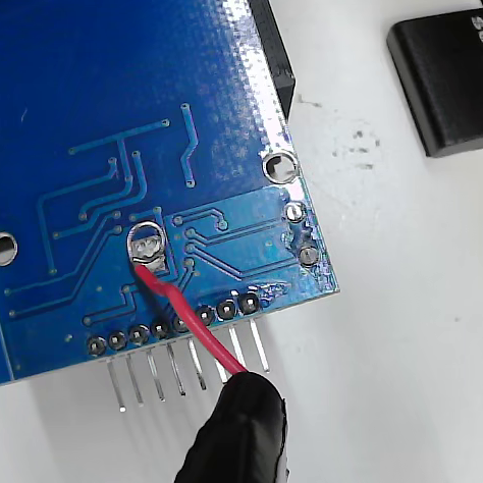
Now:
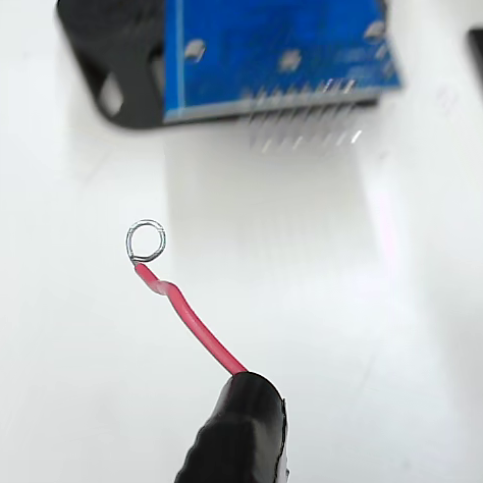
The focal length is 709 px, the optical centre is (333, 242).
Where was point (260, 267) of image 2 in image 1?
[163, 458]
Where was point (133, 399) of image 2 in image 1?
out of view
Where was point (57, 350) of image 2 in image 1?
out of view
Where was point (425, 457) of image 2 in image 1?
out of view
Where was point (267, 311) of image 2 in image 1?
out of view
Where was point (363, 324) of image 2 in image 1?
out of view
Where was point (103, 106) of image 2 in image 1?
out of view
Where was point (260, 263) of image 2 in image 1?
[162, 453]
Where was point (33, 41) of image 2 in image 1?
out of view
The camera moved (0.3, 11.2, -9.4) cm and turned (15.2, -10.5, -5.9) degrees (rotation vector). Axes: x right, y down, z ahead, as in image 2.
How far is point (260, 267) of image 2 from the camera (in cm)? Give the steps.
Match in image 1: (163, 458)
Lens distortion: too large to triangulate
Depth by eye: about 29.1 cm
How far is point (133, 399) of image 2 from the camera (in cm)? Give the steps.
Match in image 1: out of view, so can't triangulate
Depth by eye: about 26.3 cm
